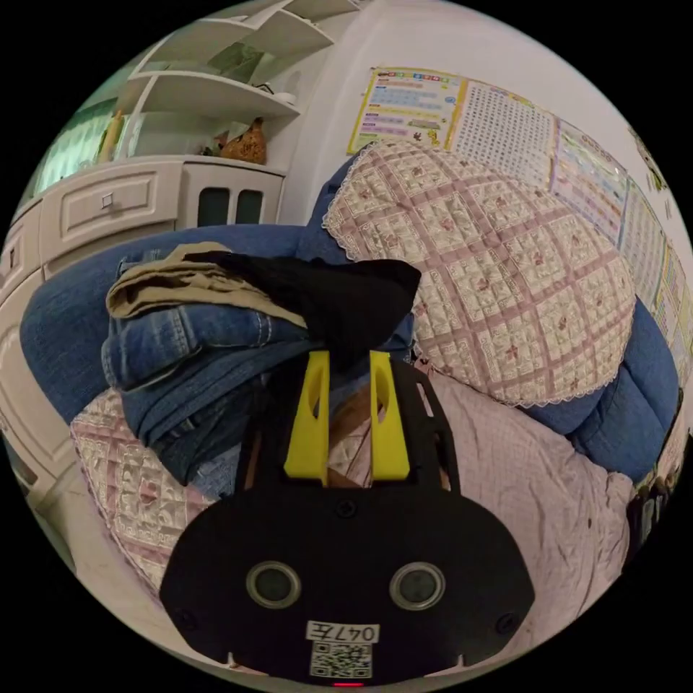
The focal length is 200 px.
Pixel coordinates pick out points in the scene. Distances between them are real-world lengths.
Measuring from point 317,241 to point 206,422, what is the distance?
79.6 cm

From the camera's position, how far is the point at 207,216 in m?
0.913

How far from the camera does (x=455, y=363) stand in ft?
2.295

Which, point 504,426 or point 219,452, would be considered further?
point 504,426

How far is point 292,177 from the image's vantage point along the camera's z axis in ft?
3.791

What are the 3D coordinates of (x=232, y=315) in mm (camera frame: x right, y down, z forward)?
(-123, -40, 191)

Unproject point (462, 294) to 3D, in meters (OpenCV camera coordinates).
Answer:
(0.388, -0.202, 0.623)

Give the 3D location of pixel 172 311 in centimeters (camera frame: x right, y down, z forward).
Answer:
(-16.8, -4.0, 14.7)

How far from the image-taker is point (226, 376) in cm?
22.5

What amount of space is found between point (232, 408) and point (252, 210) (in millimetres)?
1498

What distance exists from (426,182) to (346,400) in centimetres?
86.0

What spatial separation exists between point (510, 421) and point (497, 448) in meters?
0.162

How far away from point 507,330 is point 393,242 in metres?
0.515

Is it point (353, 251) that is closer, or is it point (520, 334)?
point (520, 334)

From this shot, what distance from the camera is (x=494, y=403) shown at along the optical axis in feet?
2.200

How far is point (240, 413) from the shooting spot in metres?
0.262

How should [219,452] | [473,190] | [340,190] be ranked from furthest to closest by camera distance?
[340,190]
[473,190]
[219,452]

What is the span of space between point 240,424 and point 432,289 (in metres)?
0.679

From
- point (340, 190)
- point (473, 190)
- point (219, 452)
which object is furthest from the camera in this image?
point (340, 190)

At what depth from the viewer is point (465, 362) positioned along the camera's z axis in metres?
0.677

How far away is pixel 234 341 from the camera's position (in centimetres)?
20.4

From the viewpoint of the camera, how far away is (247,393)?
0.861ft
